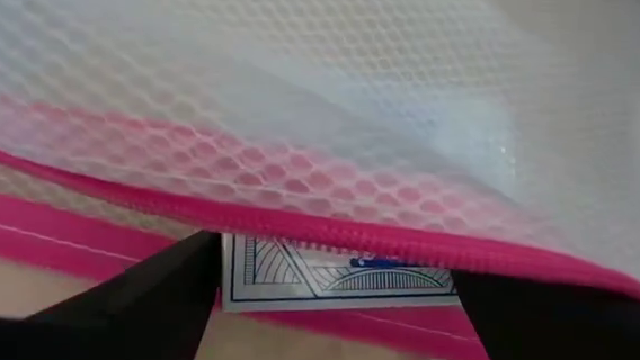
How do the spot at (447, 278) and the spot at (134, 359) compare, which is closer to the camera?
=> the spot at (134, 359)
Distance of the spot at (99, 244) from the lens?
=> 4.0 in
What is the direct line distance between the spot at (328, 277) and the spot at (134, 359)?
=> 2.0 in
Verify: the spot at (328, 277) has smaller depth from the camera than the spot at (561, 339).
=> no
The spot at (214, 352) — depth?
=> 4.2 in
Is the spot at (56, 88) nearer than 2 in to the camera or not?
=> no
